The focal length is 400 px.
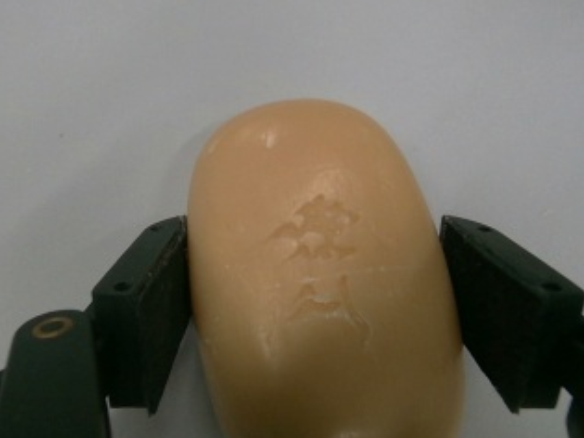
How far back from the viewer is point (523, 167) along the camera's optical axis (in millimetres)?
121

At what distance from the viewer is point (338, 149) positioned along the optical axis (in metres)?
0.084

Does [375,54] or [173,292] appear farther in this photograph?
[375,54]

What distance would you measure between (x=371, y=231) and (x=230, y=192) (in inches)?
1.15

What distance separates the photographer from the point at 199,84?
0.401ft

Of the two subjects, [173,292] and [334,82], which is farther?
[334,82]

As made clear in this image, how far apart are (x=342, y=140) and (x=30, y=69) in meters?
0.102

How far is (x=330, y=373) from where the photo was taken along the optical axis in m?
0.071

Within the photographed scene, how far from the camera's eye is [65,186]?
110 millimetres

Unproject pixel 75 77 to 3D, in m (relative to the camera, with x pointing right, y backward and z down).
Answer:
(-0.067, -0.120, -0.044)

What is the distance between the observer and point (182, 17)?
0.129 meters

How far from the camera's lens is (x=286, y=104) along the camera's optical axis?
0.300 feet

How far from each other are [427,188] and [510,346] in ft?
0.178

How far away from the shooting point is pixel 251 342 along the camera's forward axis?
0.072 metres

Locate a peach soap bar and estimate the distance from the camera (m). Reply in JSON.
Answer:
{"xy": [325, 277], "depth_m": 0.075}

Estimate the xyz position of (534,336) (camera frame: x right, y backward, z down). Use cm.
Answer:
(3.9, -6.7, 1.9)

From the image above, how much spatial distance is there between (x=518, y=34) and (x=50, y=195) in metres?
0.153

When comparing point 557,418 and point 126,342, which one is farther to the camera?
point 557,418
